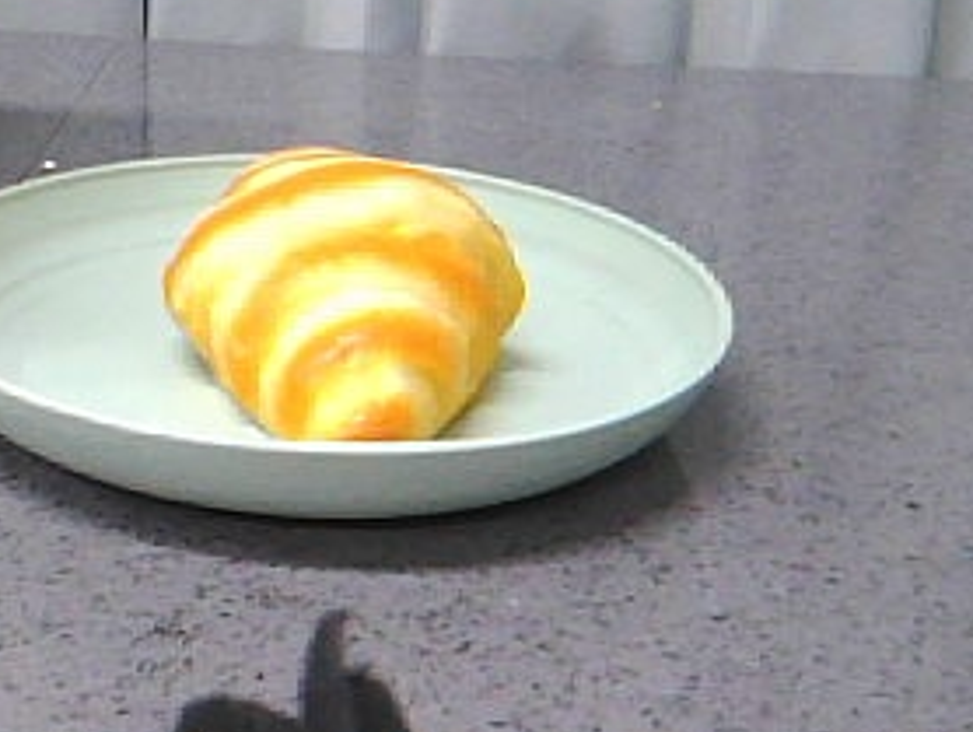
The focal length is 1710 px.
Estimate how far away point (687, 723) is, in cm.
28.5
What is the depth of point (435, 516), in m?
0.350
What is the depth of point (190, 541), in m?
0.337
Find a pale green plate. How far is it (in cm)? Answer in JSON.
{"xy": [33, 313], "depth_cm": 42.7}
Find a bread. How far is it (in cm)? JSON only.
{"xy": [344, 288], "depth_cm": 36.6}
